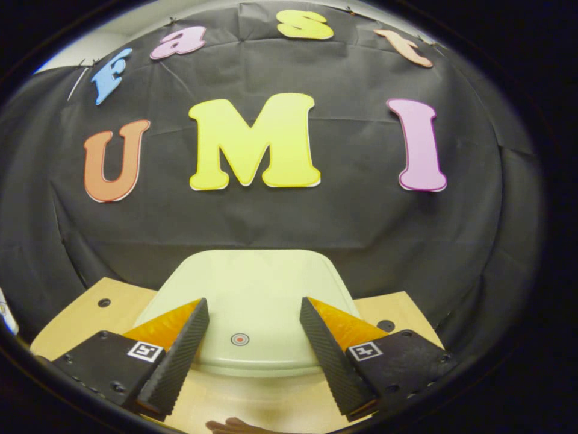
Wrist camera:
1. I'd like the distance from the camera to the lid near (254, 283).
Along the camera's viewing axis, the lid near (254, 283) is 7.8 in out.
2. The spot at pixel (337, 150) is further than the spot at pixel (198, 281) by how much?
In this image, the spot at pixel (337, 150) is behind the spot at pixel (198, 281) by roughly 9.7 in.
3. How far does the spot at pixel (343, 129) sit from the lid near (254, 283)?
The spot at pixel (343, 129) lies at a distance from the lid near (254, 283) of about 17.3 in.
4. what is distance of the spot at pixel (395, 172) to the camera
The spot at pixel (395, 172) sits 16.7 in from the camera.
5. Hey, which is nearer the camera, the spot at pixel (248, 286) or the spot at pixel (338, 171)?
Between the spot at pixel (248, 286) and the spot at pixel (338, 171), the one closer to the camera is the spot at pixel (248, 286).
